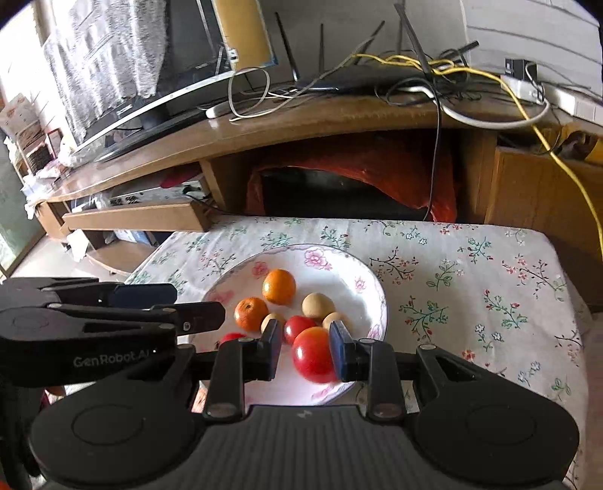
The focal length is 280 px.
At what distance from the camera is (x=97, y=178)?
47.4 centimetres

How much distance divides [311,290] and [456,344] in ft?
0.488

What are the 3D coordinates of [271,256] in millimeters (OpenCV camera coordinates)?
(-35, -5, 302)

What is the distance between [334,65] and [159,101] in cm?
41.8

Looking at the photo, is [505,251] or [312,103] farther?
[312,103]

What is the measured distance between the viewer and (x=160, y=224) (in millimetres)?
459

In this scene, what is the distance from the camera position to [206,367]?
85 millimetres

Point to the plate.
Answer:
[371,279]

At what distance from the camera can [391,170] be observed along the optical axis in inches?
15.25

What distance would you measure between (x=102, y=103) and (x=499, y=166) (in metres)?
0.937

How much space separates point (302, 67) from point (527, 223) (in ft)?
1.680

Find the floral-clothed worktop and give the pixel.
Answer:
(471,286)

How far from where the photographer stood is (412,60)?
1.225 feet

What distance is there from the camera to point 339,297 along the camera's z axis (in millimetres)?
264

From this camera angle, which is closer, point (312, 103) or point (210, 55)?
point (312, 103)

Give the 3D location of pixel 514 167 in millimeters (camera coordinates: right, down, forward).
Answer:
(231, -103, 230)

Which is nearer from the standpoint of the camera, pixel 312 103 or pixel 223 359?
pixel 223 359

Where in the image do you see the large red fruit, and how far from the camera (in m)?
(314, 354), 0.189 m

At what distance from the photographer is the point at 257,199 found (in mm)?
450

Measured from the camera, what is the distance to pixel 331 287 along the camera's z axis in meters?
0.275
